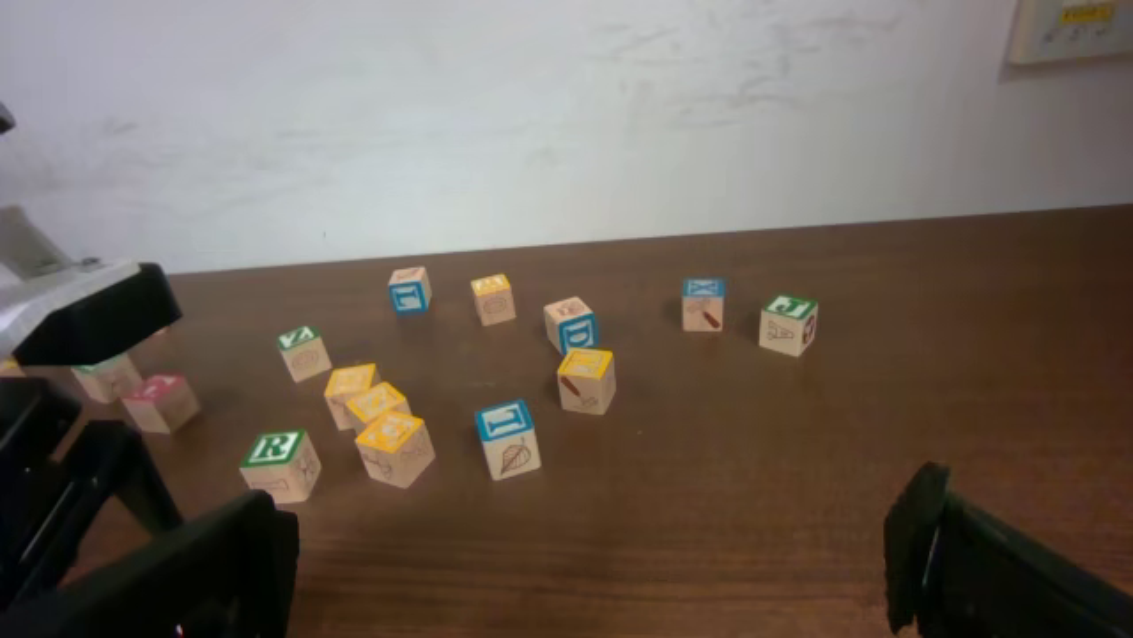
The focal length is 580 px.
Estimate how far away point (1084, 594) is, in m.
0.060
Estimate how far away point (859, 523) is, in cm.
28.5
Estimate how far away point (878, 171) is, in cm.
57.4
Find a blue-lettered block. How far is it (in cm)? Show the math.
Pixel: (411, 291)
Opposite edges: (406, 268), (413, 312)
Span in the image = √((413 − 406)² + (312 − 268)²) = 45 px
Real span ≈ 4.2 cm
Depth = focal length × real span / span in the image = 580 × 4.2 / 45 = 54.1 cm
